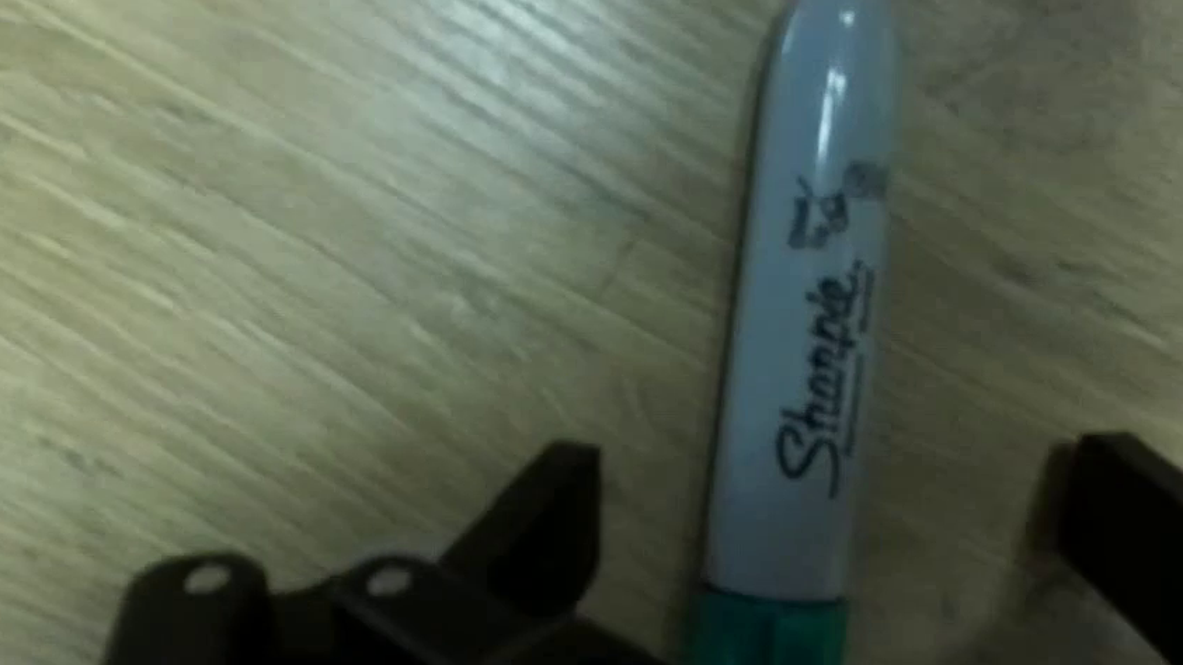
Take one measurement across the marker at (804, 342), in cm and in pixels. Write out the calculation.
True span ≈ 2.0 cm
Edges: (729, 332), (871, 352)
Span in pixels = √((871 - 729)² + (352 - 332)²) = 143 px
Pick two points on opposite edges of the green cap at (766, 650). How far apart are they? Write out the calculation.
True span ≈ 2.3 cm
Edges: (682, 642), (842, 658)
Span in pixels = √((842 - 682)² + (658 - 642)²) = 161 px
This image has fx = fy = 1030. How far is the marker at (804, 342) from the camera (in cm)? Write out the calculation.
Depth = focal length · true span / span in pixels = 1030 · 2.0 / 143 = 14.4 cm
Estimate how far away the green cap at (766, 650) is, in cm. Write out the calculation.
Depth = focal length · true span / span in pixels = 1030 · 2.3 / 161 = 14.7 cm
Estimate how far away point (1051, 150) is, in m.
0.16
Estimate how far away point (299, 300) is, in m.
0.15
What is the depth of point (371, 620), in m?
0.11
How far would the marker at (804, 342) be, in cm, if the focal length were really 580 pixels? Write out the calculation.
Depth = focal length · true span / span in pixels = 580 · 2.0 / 143 = 8.1 cm
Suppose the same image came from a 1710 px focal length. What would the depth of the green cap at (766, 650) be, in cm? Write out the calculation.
Depth = focal length · true span / span in pixels = 1710 · 2.3 / 161 = 24.4 cm
